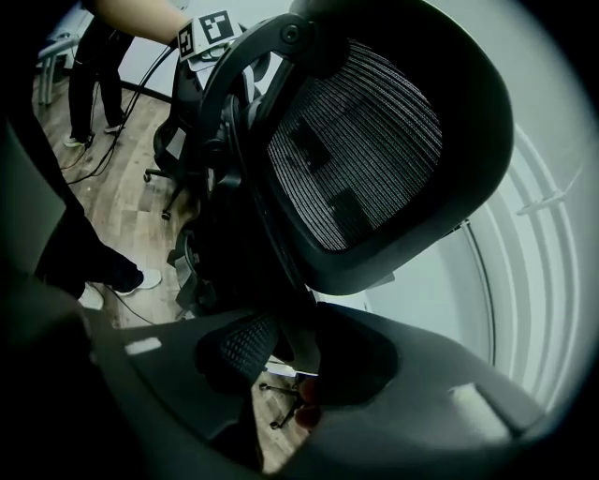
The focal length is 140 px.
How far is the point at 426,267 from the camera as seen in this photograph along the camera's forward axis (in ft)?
3.032

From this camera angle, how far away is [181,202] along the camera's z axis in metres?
0.914

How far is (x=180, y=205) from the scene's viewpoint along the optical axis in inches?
35.50

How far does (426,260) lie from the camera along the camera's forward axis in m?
0.931
